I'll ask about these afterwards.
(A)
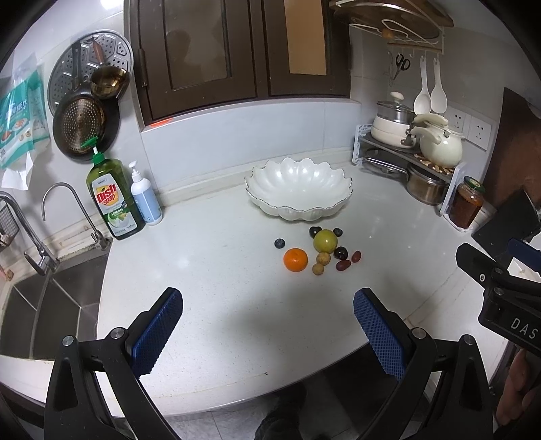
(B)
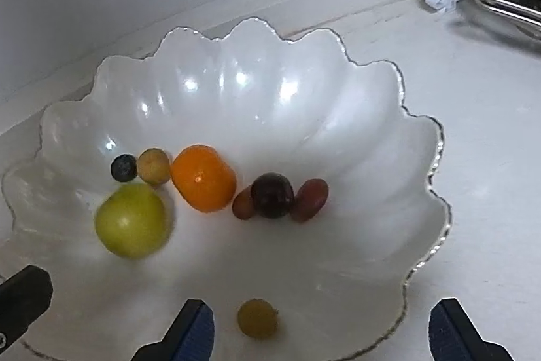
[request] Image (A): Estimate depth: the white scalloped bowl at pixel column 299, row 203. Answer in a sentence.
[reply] Relative to the camera, the white scalloped bowl at pixel column 299, row 203 sits at a depth of 553 mm.
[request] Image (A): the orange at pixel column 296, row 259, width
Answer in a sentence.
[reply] A grasp on the orange at pixel column 296, row 259 requires a jaw opening of about 47 mm.
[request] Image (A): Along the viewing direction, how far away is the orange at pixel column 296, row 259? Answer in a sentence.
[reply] The z-distance from the camera to the orange at pixel column 296, row 259 is 377 mm.
